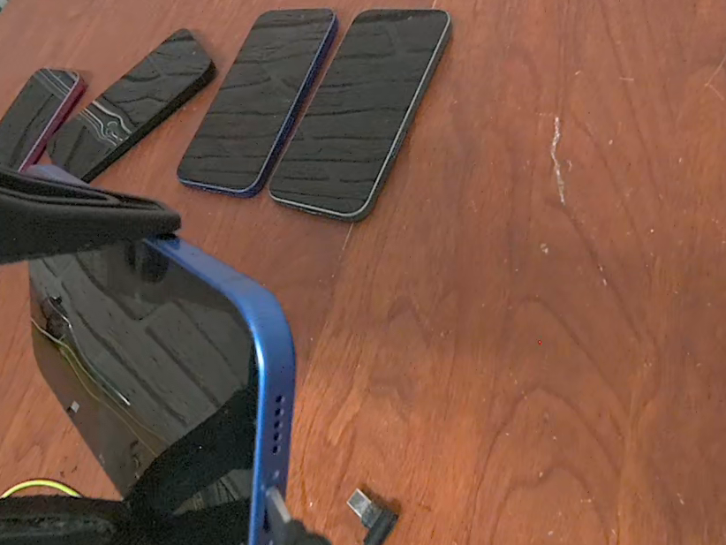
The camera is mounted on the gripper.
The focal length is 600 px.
[request] How long is the phone at (x=253, y=112) please? Report lengths in centimeters.
[reply] Measured end to end, the phone at (x=253, y=112) is approximately 14.7 cm.
